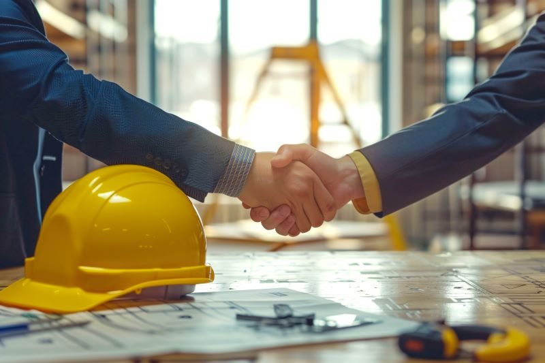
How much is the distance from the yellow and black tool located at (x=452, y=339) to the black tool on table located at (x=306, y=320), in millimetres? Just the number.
175

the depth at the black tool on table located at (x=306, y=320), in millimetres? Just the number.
1187

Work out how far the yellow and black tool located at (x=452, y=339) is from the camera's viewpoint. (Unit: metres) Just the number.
1.100

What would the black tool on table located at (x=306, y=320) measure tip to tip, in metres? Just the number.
0.164

